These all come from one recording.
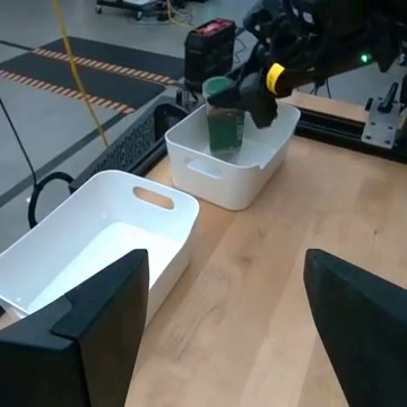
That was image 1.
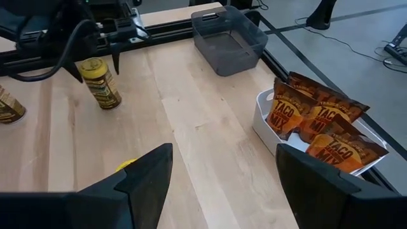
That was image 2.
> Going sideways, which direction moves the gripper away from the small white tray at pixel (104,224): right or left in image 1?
Right
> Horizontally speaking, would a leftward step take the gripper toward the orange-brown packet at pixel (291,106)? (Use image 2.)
Nope
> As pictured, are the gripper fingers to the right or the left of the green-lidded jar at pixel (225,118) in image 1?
Left
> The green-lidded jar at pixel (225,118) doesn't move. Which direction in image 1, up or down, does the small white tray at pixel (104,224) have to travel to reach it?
Up
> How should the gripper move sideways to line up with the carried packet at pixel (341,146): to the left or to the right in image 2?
Right
